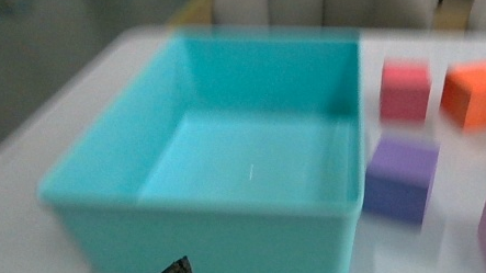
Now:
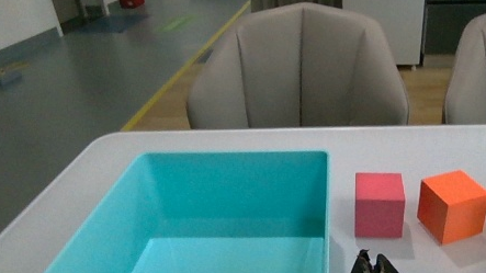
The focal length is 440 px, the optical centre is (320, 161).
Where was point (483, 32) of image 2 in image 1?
out of view
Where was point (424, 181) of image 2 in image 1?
[449, 73]
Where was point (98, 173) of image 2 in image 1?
[130, 65]
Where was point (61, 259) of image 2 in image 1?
[115, 106]
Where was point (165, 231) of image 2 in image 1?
[198, 112]
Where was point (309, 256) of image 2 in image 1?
[336, 135]
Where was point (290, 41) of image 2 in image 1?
out of view
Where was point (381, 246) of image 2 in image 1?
[404, 130]
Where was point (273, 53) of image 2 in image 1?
out of view
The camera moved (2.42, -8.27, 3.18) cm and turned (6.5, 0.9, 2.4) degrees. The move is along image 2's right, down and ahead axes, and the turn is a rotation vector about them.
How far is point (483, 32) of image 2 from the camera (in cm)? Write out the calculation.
Match in image 1: out of view, so can't triangulate
Depth ≈ 96.2 cm
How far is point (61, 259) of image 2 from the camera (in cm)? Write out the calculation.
Match in image 1: (115, 106)
Lens distortion: small
With the camera's turn undone = (115, 106) rotated by (-6.5, -0.9, -2.4) degrees = (107, 165)
Disparity in y = 165 - 259 = -94 px
Pixels from centre = 165 - 161 = 4 px
Depth = (focal length · move down - pixels from centre · move ahead) / disparity = (440 · (-8.27) - 4 · 3.18) / (-94) = (-3638.8 - 12.72) / (-94) = -3651.52 / (-94) = 38.8 cm
